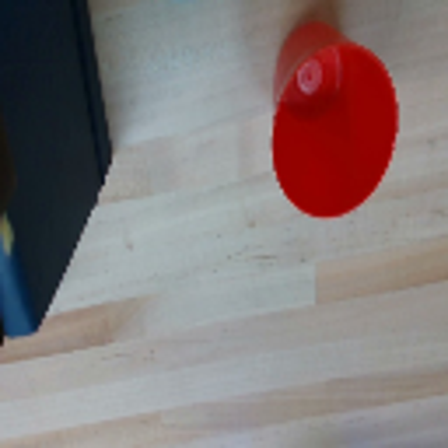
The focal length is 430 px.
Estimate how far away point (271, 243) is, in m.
0.373
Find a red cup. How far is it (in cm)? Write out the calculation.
Position in the image: (337, 120)
Edges: (274, 119), (397, 119)
Span in the image = 397 - 274 = 123 px
Actual span ≈ 8.7 cm
Distance = focal length * actual span / span in the image = 430 * 8.7 / 123 = 30.4 cm
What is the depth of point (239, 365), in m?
0.419
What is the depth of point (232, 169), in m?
0.350
